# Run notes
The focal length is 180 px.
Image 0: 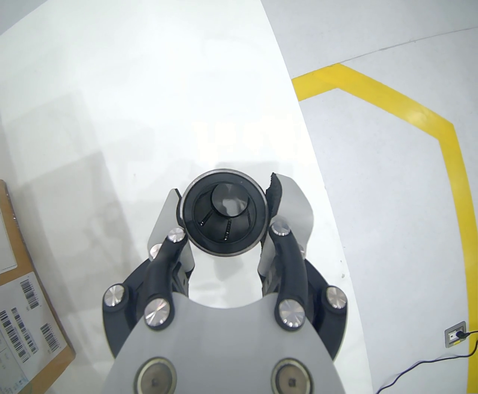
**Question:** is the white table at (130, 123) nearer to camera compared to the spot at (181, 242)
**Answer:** no

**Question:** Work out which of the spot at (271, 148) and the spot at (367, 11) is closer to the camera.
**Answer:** the spot at (271, 148)

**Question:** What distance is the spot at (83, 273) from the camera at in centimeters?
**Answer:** about 18.7cm

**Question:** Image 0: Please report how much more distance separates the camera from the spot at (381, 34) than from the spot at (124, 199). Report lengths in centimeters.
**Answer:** about 48.8cm

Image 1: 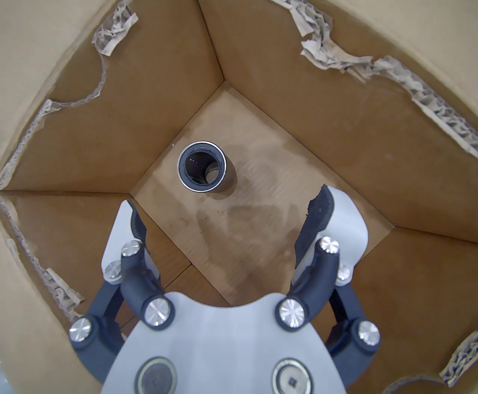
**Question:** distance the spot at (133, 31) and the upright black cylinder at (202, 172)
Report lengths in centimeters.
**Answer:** about 14.4cm

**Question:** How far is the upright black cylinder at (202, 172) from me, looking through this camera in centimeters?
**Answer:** about 22.6cm

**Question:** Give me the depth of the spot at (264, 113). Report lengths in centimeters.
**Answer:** about 23.3cm

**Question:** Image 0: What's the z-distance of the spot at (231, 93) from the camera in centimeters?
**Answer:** about 16.0cm

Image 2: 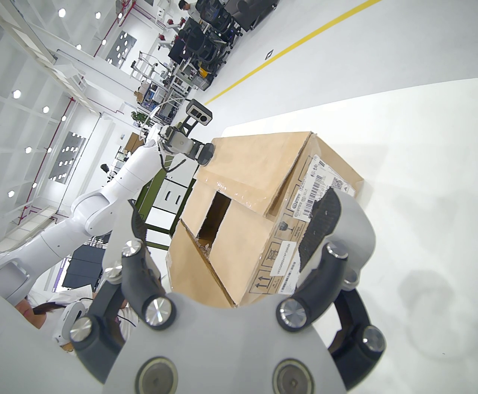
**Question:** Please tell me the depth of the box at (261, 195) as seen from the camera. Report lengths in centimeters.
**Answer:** about 23.4cm

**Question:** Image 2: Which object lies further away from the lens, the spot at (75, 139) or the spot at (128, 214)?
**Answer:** the spot at (75, 139)

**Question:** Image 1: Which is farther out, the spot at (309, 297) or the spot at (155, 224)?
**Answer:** the spot at (155, 224)

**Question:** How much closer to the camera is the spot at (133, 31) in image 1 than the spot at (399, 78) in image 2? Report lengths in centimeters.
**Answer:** 68.8cm

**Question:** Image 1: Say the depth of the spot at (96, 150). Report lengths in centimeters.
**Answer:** about 17.0cm

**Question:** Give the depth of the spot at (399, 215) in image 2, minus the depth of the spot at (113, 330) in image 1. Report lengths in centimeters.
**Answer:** 17.1cm

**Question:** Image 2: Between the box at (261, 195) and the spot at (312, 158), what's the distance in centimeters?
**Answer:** about 7.7cm

